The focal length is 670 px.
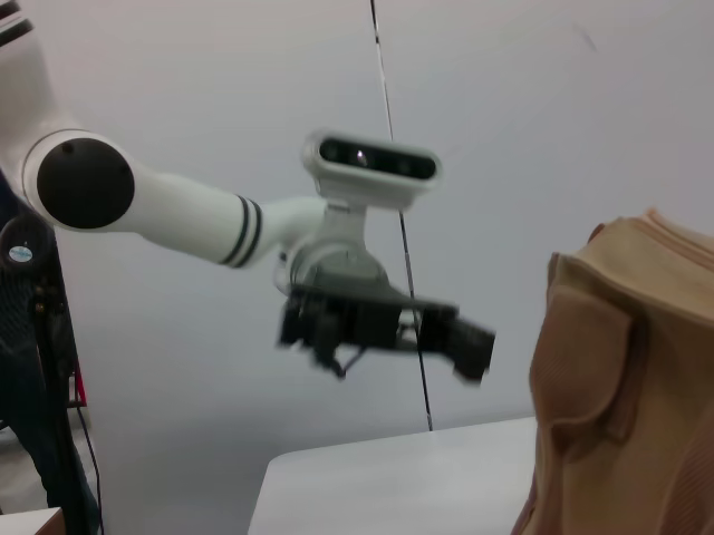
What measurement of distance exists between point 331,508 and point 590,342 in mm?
416

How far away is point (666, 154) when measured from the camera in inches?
29.98

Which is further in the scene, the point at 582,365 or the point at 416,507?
the point at 416,507

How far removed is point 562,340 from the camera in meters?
0.311

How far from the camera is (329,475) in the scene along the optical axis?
71.5 centimetres

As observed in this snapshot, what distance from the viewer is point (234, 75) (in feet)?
2.478

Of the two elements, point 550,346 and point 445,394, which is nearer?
point 550,346

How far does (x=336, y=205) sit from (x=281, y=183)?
0.321 m

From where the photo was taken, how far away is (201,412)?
80.6 cm

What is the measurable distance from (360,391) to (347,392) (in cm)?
1.6

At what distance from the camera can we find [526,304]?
0.783 metres

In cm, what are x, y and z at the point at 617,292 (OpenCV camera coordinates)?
(10.8, 1.0, 29.0)

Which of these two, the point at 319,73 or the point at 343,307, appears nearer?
the point at 343,307

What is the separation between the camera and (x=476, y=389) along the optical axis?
796 mm

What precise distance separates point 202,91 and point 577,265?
561mm

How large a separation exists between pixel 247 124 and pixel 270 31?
104 millimetres

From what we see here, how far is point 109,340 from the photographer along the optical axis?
79.7cm

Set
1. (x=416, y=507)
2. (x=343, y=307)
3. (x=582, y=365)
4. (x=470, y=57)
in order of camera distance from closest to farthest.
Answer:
(x=582, y=365)
(x=343, y=307)
(x=416, y=507)
(x=470, y=57)

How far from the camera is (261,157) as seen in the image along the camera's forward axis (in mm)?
766

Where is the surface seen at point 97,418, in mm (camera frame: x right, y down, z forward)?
(-316, 178, 809)

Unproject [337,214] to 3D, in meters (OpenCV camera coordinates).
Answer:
(-0.019, -0.038, 0.472)

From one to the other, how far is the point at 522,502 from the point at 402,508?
0.108 m

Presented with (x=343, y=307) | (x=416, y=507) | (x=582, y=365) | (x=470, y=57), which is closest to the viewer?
(x=582, y=365)
